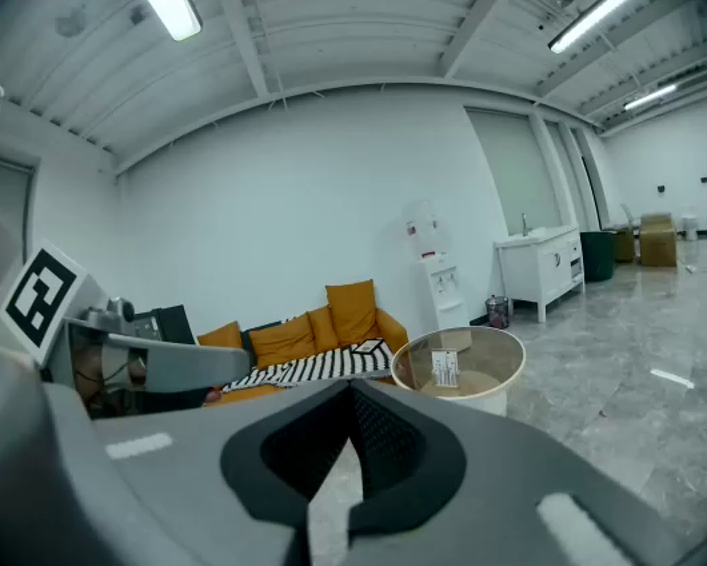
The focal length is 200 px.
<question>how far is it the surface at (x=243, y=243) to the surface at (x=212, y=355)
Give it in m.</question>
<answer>~1.74 metres.</answer>
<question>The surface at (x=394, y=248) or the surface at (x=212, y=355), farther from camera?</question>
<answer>The surface at (x=394, y=248).</answer>
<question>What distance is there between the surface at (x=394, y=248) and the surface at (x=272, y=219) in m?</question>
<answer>~1.07 metres.</answer>
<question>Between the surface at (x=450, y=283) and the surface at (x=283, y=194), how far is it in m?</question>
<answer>~1.56 metres.</answer>
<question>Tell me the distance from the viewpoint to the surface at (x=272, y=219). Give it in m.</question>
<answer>~1.59 metres.</answer>
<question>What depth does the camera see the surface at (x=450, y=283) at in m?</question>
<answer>~1.48 metres.</answer>
